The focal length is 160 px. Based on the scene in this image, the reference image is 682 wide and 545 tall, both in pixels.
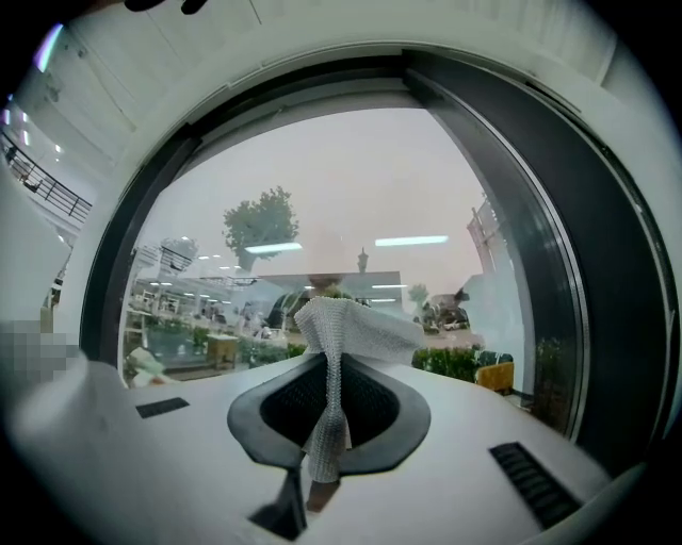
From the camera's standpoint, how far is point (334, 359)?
9.0 centimetres

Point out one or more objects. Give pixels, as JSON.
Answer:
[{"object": "white mesh cloth", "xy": [338, 331]}, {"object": "glass", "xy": [321, 182]}]

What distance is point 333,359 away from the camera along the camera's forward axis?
90 mm

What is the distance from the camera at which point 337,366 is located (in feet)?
0.29
